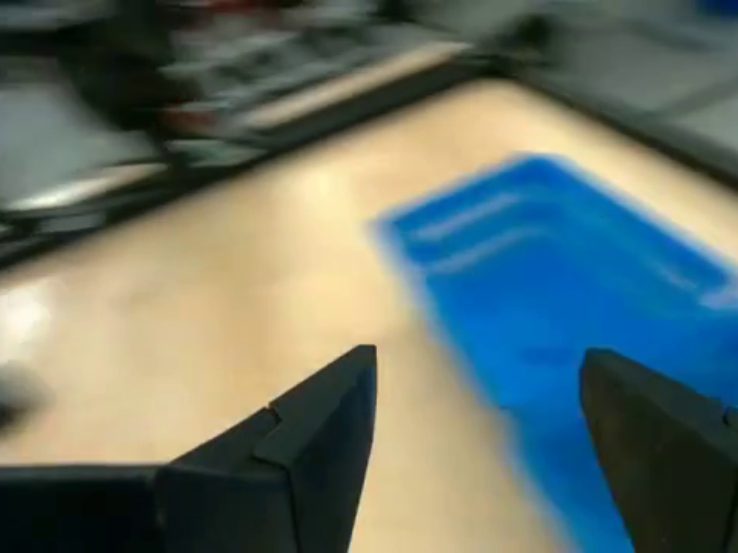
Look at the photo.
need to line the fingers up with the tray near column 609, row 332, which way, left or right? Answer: right
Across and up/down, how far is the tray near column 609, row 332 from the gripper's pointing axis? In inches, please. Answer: right 3.3 and down 2.4
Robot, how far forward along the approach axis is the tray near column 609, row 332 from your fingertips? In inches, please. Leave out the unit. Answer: 5.4
